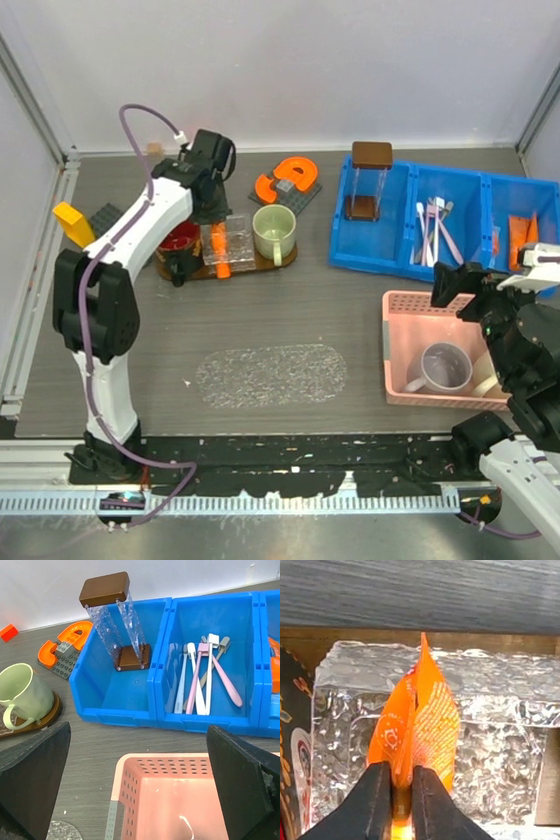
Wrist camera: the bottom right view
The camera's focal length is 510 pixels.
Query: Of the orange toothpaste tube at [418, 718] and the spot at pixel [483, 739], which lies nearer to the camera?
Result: the orange toothpaste tube at [418, 718]
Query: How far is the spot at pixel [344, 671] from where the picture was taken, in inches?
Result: 6.7 in
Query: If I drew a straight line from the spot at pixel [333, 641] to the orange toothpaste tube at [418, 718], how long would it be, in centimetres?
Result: 10.7 cm
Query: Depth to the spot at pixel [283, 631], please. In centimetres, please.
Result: 22.7 cm
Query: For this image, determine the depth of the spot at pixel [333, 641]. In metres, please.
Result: 0.233 m
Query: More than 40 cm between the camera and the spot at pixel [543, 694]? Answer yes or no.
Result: no
